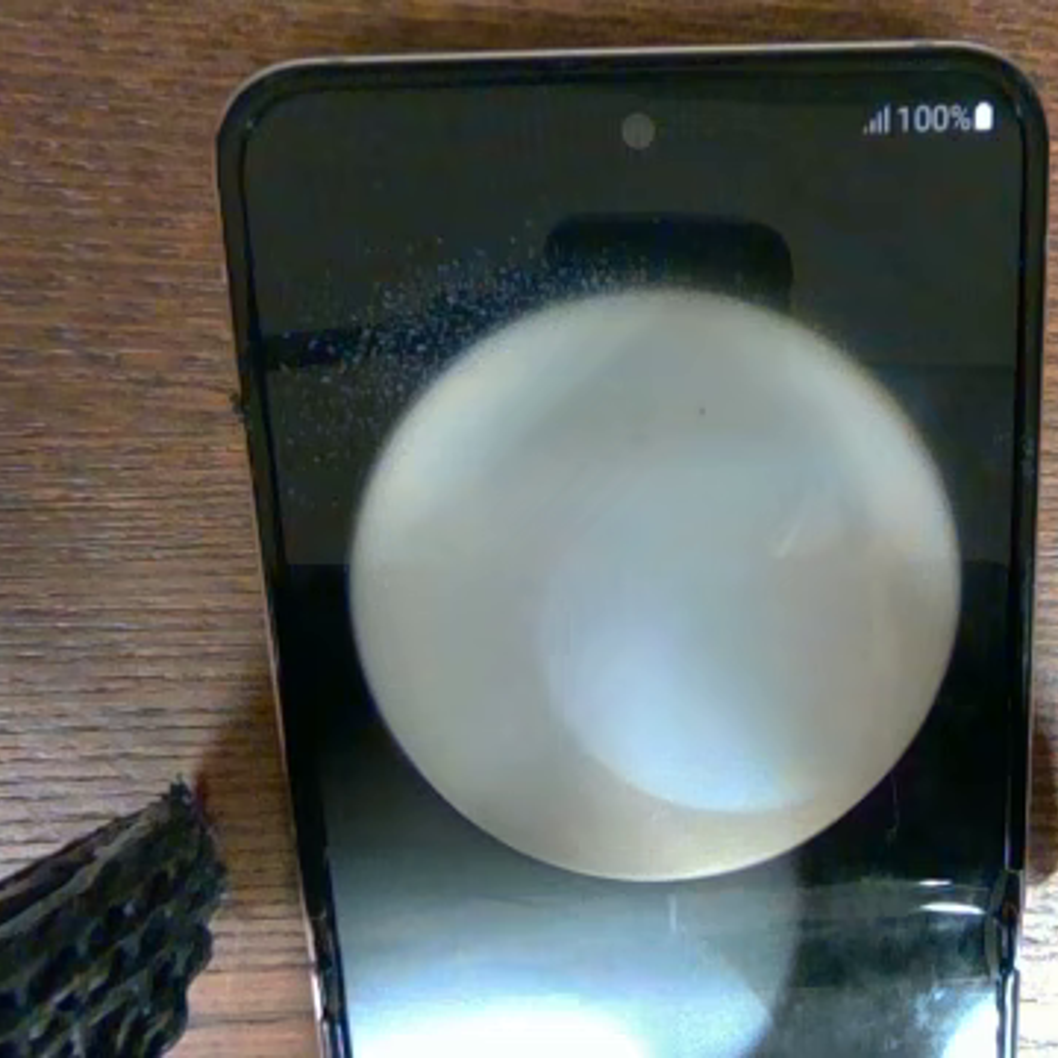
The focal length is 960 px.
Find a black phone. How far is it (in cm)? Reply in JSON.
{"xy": [468, 189], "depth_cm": 8.1}
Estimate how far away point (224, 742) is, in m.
0.097
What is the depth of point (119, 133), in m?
0.086
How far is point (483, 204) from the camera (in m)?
0.082
